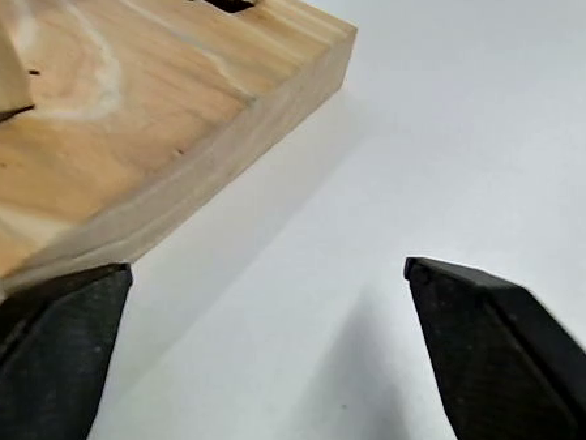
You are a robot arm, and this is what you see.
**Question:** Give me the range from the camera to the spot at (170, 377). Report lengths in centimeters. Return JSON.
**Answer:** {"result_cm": 10}

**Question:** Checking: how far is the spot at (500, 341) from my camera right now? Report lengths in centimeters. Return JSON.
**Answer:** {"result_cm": 6}

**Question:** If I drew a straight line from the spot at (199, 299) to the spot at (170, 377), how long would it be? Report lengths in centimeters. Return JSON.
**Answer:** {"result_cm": 2}

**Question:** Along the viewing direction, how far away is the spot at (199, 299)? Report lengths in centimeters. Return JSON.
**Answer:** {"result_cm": 11}

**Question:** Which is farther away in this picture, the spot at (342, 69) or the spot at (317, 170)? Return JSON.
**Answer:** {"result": "spot at (342, 69)"}

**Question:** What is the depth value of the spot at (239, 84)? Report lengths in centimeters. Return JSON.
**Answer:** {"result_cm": 13}

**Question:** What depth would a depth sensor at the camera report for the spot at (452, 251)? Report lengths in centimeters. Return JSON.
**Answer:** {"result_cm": 14}

